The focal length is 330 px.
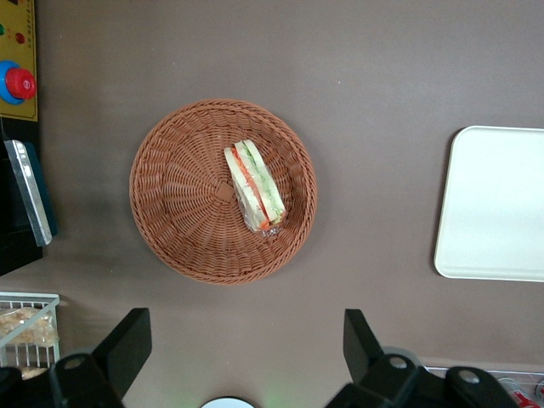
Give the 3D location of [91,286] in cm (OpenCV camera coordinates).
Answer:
(-33.9, 14.4, 60.7)

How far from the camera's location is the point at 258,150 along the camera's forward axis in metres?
0.535

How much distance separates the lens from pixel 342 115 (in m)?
0.540

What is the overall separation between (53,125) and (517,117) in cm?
76.9

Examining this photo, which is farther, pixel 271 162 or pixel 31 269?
pixel 31 269

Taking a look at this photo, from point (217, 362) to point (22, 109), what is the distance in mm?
544

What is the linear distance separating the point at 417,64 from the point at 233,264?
1.452 feet

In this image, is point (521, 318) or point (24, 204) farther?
point (521, 318)

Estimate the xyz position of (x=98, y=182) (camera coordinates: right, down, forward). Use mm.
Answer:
(-304, -45, 567)

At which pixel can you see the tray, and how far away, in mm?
[493,204], 566 mm

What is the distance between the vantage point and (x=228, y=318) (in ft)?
2.027

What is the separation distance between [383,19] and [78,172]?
56.0 centimetres

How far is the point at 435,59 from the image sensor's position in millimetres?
521

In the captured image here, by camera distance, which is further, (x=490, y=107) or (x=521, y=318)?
(x=521, y=318)

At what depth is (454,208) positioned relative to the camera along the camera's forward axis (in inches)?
22.34

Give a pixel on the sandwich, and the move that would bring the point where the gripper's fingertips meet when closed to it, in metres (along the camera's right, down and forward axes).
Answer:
[254,187], offset (-0.016, -0.082, 0.307)

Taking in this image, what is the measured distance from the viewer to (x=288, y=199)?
0.553m

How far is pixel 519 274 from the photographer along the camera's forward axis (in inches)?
23.33

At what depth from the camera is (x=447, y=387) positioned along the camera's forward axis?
96mm

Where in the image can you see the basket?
[223, 190]
